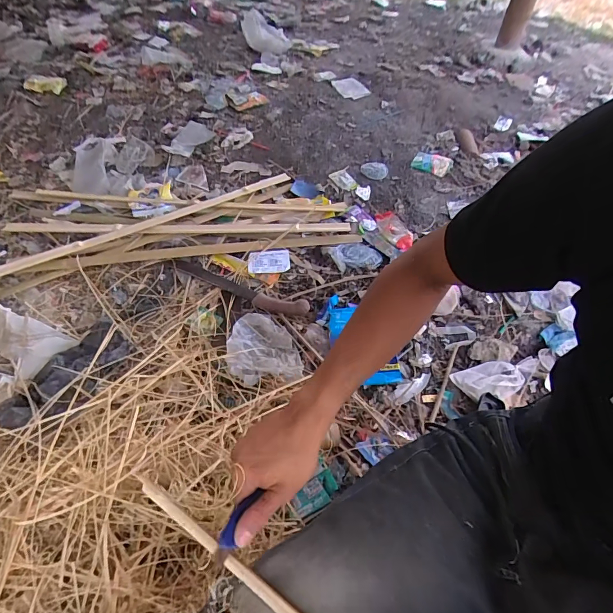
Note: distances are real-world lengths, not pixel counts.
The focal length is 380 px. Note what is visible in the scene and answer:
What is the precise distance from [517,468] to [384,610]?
0.645ft

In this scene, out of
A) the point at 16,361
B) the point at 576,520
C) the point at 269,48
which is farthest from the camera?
the point at 269,48

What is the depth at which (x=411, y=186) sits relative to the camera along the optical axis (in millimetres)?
1203

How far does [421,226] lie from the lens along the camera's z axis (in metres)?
1.103

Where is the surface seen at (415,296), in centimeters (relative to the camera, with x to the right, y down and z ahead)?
(13.0, -1.2, 45.6)

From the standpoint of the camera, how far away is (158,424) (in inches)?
25.44

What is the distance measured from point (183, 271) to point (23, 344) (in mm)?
368

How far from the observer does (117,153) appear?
122.2cm

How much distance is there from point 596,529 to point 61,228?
1189 millimetres

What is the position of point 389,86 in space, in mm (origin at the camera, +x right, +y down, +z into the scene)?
(335, -888, 1553)

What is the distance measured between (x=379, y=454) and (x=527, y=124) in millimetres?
1428

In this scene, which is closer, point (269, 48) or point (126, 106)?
point (126, 106)

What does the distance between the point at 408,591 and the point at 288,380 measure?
0.461 meters

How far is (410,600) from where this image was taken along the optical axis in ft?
1.200

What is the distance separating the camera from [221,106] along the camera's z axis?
4.514ft

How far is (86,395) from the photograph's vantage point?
2.173 ft

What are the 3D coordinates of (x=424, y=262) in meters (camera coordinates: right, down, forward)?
(0.141, -0.053, 0.459)

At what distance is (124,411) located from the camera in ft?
2.138

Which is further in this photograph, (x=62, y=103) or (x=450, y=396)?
(x=62, y=103)

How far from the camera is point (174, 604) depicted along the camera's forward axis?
503mm

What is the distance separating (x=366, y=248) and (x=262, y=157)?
50.1cm

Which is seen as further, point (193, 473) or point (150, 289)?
point (150, 289)

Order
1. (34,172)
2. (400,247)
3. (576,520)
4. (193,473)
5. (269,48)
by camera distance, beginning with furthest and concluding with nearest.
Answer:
(269,48)
(34,172)
(400,247)
(193,473)
(576,520)
